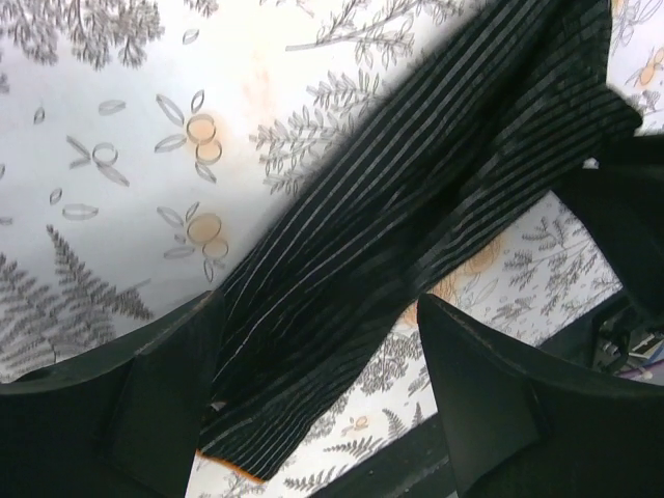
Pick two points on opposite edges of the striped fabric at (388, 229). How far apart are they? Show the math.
Physical size ~ 25.2 cm
Edge pixels: (214, 396), (610, 19)
Size in the image = sqrt((610 - 214)**2 + (396 - 19)**2) = 547 px
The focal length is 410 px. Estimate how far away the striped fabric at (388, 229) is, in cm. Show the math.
Distance from the camera = focal length * physical size / size in the image = 410 * 25.2 / 547 = 18.9 cm
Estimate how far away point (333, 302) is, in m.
0.181
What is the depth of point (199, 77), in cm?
13.2
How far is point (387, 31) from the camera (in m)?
0.153
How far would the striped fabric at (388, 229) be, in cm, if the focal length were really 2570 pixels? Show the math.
Distance from the camera = focal length * physical size / size in the image = 2570 * 25.2 / 547 = 118.4 cm
